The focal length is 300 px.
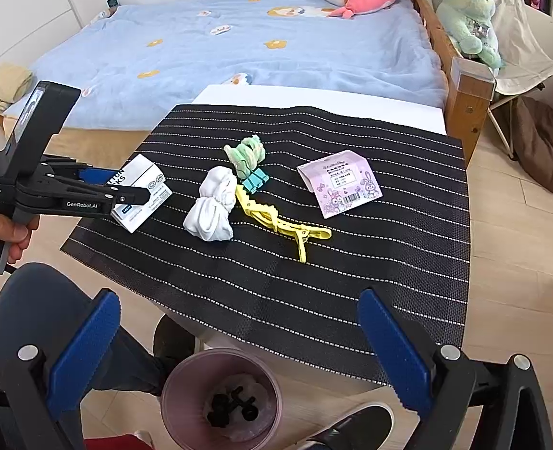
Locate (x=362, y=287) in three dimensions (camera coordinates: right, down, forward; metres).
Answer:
(0.072, 0.051, 0.234)

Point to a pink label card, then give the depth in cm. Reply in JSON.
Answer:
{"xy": [340, 188], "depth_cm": 27.8}

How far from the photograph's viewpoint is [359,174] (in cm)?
28.0

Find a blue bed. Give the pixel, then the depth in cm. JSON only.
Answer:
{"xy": [237, 41], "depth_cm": 78.9}

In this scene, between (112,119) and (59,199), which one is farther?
(112,119)

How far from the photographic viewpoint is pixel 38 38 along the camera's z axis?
1276 mm

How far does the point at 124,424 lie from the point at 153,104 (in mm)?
822

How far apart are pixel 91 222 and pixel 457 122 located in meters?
0.541

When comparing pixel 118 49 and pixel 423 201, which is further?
pixel 118 49

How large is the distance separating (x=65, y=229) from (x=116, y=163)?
44.2cm

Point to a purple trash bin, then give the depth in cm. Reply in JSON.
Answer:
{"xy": [220, 405], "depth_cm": 56.9}

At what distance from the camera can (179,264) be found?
0.873 ft

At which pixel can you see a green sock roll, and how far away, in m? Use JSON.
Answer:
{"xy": [246, 154], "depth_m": 0.305}

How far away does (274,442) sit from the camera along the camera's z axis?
0.538 meters

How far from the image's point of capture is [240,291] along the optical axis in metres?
0.244

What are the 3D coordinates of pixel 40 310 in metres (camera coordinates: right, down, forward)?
(-0.256, 0.101, 0.241)

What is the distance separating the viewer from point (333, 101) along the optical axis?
0.395m

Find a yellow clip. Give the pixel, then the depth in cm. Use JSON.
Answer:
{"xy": [279, 224], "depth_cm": 26.3}

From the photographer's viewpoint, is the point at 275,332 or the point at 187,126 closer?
the point at 275,332

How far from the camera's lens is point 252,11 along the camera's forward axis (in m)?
0.988

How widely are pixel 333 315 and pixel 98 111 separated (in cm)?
79.7

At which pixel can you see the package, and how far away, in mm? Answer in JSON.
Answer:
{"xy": [134, 216], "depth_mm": 281}

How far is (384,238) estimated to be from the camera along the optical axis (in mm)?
255
